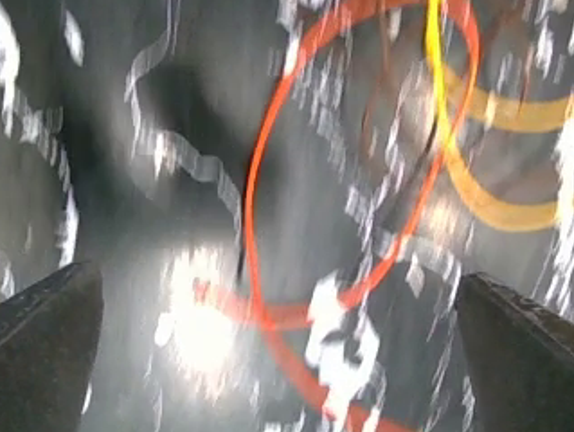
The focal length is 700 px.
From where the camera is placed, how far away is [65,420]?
0.129 meters

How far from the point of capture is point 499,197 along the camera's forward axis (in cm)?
25.8

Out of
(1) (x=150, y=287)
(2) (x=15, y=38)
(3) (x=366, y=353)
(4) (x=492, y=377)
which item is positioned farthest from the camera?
(3) (x=366, y=353)

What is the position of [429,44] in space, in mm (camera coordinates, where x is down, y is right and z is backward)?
(-58, 48, -236)

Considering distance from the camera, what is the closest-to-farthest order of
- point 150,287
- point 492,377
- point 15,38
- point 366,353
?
point 492,377 < point 15,38 < point 150,287 < point 366,353

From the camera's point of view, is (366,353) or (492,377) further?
(366,353)

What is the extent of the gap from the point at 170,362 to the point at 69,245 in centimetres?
5.2

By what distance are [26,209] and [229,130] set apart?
0.066 m

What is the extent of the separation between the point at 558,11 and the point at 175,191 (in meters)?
0.151

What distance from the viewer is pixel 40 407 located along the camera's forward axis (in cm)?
11.9

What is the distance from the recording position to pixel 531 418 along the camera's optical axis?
10.6cm

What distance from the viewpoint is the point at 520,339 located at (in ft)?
0.364

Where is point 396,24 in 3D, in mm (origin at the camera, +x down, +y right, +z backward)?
(-64, 37, -232)

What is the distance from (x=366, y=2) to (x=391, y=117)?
1.54 inches

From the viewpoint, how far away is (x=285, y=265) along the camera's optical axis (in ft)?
0.783

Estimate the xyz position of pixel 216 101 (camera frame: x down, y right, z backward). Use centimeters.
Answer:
(-3.6, -2.2, -22.0)

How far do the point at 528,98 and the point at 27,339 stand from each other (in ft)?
0.655

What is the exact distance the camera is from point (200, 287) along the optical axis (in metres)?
0.232

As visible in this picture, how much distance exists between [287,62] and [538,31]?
0.311 feet

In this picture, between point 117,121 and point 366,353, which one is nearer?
point 117,121

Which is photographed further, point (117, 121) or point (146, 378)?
point (146, 378)

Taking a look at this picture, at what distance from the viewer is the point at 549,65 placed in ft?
0.827

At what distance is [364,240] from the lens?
245 mm
